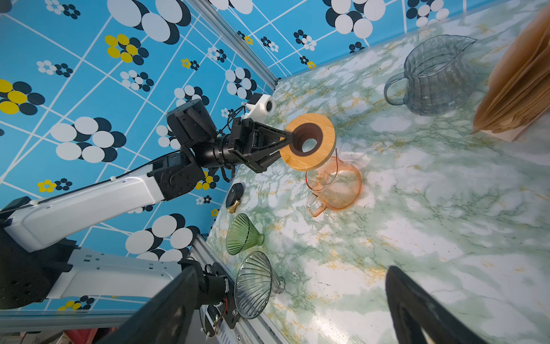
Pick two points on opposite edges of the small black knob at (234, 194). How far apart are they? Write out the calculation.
Actual size ≈ 10.2 cm
Edge pixels: (228, 211), (239, 183)
Apparent size = √((239 − 228)² + (211 − 183)²) = 30 px
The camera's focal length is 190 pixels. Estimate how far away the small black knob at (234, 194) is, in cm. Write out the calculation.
Distance from the camera = focal length × actual size / apparent size = 190 × 10.2 / 30 = 64.6 cm
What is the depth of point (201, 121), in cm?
33.9
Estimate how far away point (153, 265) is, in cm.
41.6
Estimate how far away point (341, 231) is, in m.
0.393
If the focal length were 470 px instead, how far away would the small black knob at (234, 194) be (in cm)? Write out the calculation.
Distance from the camera = focal length × actual size / apparent size = 470 × 10.2 / 30 = 159.8 cm
